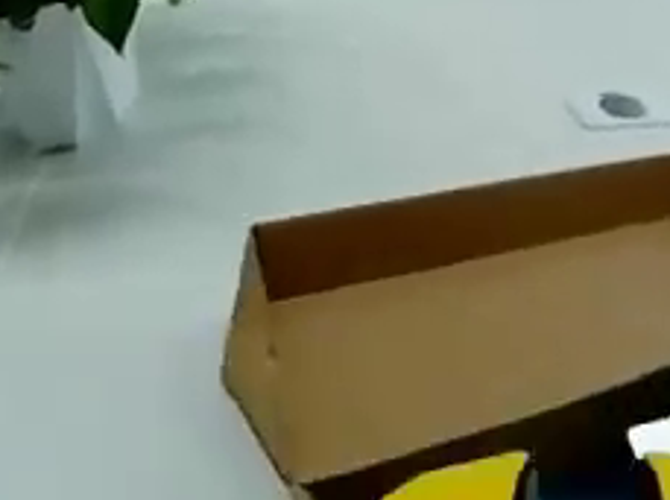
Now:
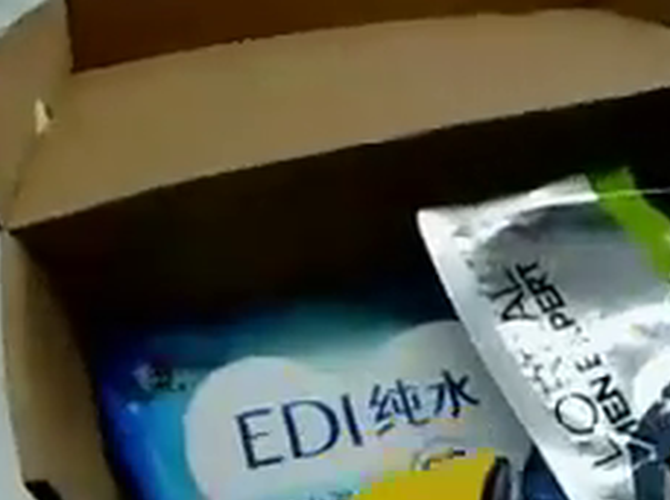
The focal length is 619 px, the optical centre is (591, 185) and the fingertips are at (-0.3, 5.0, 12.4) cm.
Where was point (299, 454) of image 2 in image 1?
out of view
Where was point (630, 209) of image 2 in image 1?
out of view
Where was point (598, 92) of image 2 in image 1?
out of view
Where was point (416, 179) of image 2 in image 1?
[622, 402]
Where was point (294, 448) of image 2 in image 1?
out of view
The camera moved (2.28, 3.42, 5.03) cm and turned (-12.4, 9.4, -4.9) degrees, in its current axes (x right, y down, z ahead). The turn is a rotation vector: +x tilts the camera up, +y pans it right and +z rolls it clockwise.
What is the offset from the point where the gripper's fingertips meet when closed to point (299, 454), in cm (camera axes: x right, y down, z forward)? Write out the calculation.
In image 1: out of view, so can't triangulate
Depth ≈ 15.1 cm
Right of the camera ≈ -8.3 cm
Down from the camera ≈ 7.7 cm
From the fingertips = (right, down, depth) - fingertips = (-8.3, 7.7, 15.1) - (-0.3, 5.0, 12.4) = (-8.0, 2.7, 2.7) cm
Between the fingers? no
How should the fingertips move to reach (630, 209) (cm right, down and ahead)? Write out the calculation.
In image 1: out of view, so can't triangulate
Depth ≈ 21.1 cm
Right of the camera = (x - centre x) · depth / focal length = (630 - 591) · 21.1 / 619 = 1.3 cm
Down from the camera = (y - centre y) · depth / focal length = (209 - 185) · 21.1 / 619 = 0.8 cm
From the fingertips = (right, down, depth) - fingertips = (1.3, 0.8, 21.1) - (-0.3, 5.0, 12.4) = (1.6, -4.2, 8.7) cm
Between the fingers? no
